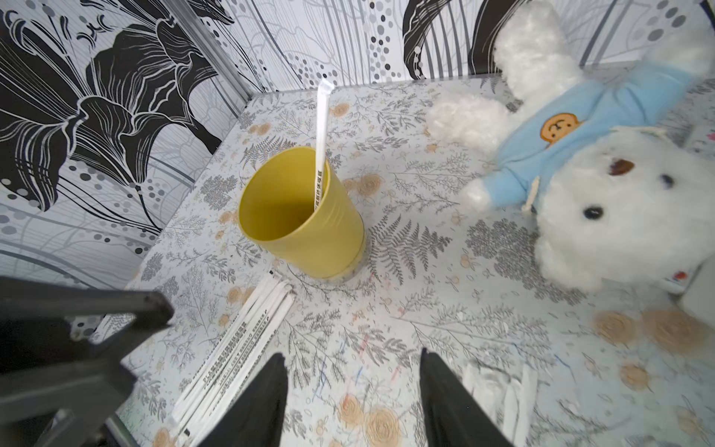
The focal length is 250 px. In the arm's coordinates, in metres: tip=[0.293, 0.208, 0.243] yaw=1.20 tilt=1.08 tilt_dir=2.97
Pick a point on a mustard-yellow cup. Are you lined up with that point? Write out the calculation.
Mustard-yellow cup: pixel (310, 228)
Where the gripper would land, going straight down: (429, 389)
Error right in the image ≈ -0.075 m
Error up in the image ≈ 0.119 m
Image right, in the arm's axes = (cos(yaw), sin(yaw)) = (cos(1.20), sin(1.20)) = (0.362, 0.932)
Image up, in the arm's axes = (-sin(yaw), cos(yaw)) = (-0.932, 0.362)
Move = error right * image right + error up * image up = -0.075 * (0.362, 0.932) + 0.119 * (-0.932, 0.362) = (-0.138, -0.027) m
Goal = tip + move = (0.293, 0.208) + (-0.138, -0.027) = (0.155, 0.181) m
Distance to move = sqrt((-0.138)^2 + (-0.027)^2) = 0.141 m
Lined up (within 0.02 m)? 0.141 >= 0.02, so no
